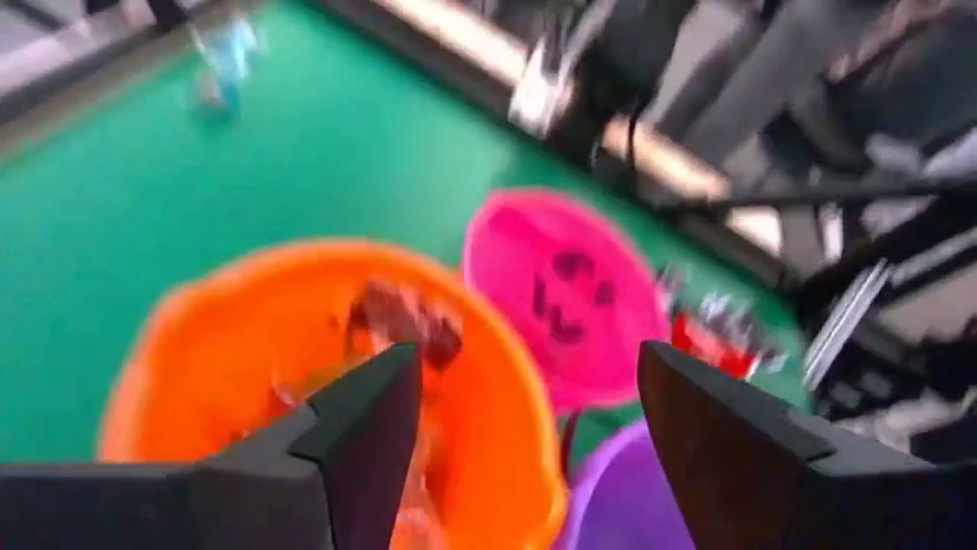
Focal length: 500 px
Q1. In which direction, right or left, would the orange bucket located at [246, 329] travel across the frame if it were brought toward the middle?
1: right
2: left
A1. 1

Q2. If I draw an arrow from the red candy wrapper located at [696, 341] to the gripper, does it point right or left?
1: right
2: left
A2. 2

